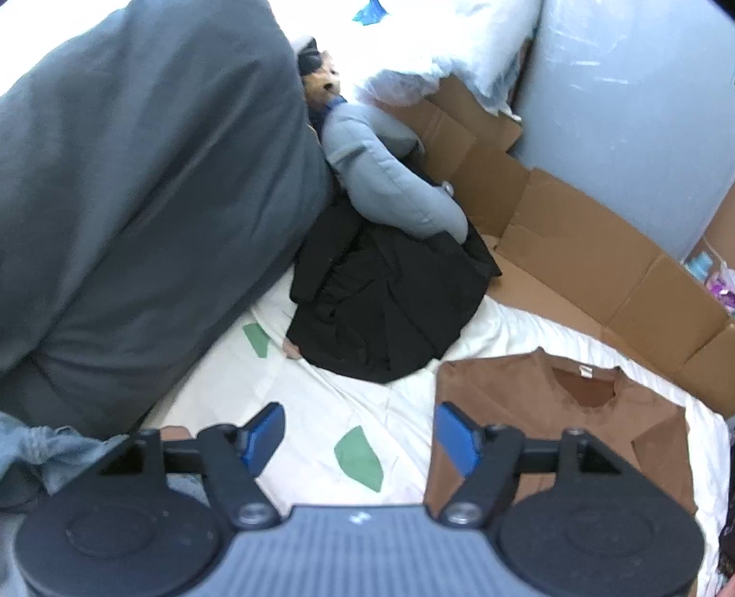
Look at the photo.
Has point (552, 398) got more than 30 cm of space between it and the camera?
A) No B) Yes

B

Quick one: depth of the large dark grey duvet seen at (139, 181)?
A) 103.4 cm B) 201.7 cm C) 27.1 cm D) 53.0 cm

C

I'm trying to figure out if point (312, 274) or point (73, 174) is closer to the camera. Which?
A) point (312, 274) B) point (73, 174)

B

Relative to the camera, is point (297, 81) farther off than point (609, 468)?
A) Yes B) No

A

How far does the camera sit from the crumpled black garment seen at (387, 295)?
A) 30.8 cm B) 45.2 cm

B

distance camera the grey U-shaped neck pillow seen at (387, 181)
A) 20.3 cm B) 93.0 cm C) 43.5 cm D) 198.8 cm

C

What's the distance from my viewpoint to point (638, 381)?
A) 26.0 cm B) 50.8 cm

B

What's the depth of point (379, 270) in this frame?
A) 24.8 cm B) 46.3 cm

B

